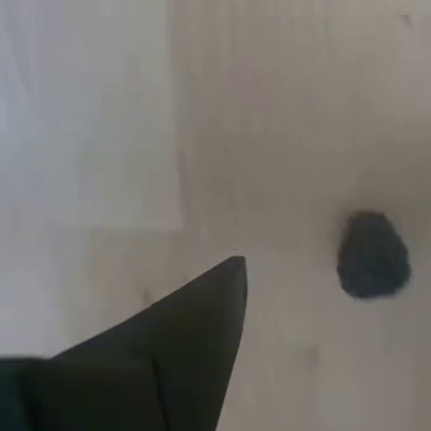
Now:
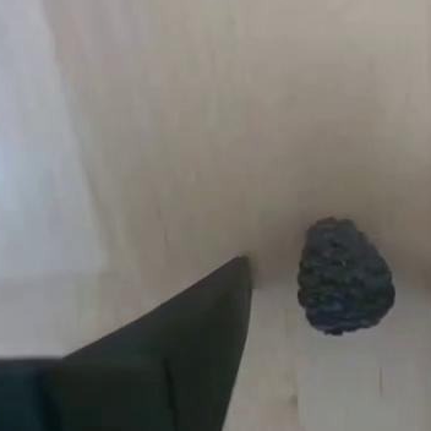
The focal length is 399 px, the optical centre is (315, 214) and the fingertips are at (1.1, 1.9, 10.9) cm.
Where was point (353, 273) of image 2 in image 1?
[382, 257]
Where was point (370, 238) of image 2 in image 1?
[397, 229]
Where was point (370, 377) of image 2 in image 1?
[381, 335]
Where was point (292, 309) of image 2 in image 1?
[328, 274]
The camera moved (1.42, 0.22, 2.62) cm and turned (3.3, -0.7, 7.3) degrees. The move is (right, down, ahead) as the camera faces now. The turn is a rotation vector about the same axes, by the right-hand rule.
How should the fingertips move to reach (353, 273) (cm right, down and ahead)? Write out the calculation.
Match in image 1: (382, 257)
Lens distortion: small
Without the rotation = (382, 257) rotated by (-3.3, 0.7, -7.3) degrees = (394, 271)
Shift in x = 394 - 353 = 41 px
Pixels from centre = 394 - 315 = 79 px
Depth = (focal length * move right - pixels from centre * move ahead) / shift = (399 * 1.42 - 79 * 2.62) / 41 = (566.58 - 206.98) / 41 = 359.6 / 41 = 8.8 cm
Right of the camera = (x - centre x) * depth / focal length = (353 - 315) * 8.8 / 399 = 0.8 cm
Down from the camera = (y - centre y) * depth / focal length = (273 - 214) * 8.8 / 399 = 1.3 cm
From the fingertips = (right, down, depth) - fingertips = (0.8, 1.3, 8.8) - (1.1, 1.9, 10.9) = (-0.3, -0.6, -2.1) cm
Would the fingertips close on that exact spot? maybe
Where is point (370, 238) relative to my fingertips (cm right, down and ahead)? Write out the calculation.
Match in image 1: (397, 229)
Lens distortion: small
Without the rotation = (397, 229) rotated by (-3.3, 0.7, -7.3) degrees = (405, 241)
Shift in x = 405 - 370 = 35 px
Pixels from centre = 405 - 315 = 90 px
Depth = (focal length * move right - pixels from centre * move ahead) / shift = (399 * 1.42 - 90 * 2.62) / 35 = (566.58 - 235.8) / 35 = 330.78 / 35 = 9.5 cm
Right of the camera = (x - centre x) * depth / focal length = (370 - 315) * 9.5 / 399 = 1.3 cm
Down from the camera = (y - centre y) * depth / focal length = (238 - 214) * 9.5 / 399 = 0.6 cm
From the fingertips = (right, down, depth) - fingertips = (1.3, 0.6, 9.5) - (1.1, 1.9, 10.9) = (0.2, -1.3, -1.4) cm
Would the fingertips close on that exact spot? maybe
